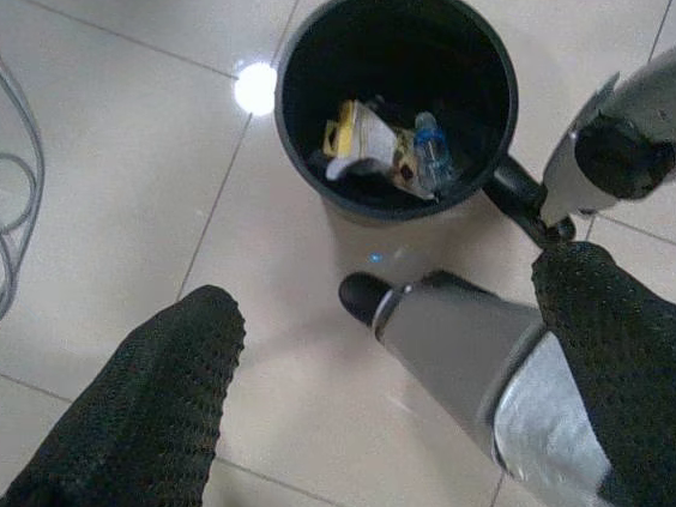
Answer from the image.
Estimate the true distance between pixel (312, 373) and pixel (532, 222). Use centimetres. Leave out the unit.
36.9
What distance is there between pixel (61, 364) and pixel (585, 338), in centimetres? Leave out the unit.
75.2
When you look at this picture and think about how far things are from the camera, which would you say is nearer, pixel (155, 380) or pixel (673, 150)?
pixel (155, 380)
How far is it from pixel (673, 150) over to pixel (155, 380), in centimetres? Leave out the unit.
41.7
Less than 100 cm between the lens and pixel (532, 222)?
yes
Between pixel (61, 364) and pixel (585, 338), which is at greater depth?
pixel (61, 364)
Please tell me the depth of pixel (458, 137) as seen from the camera. Use centimetres. Leave out the unit.
64.1
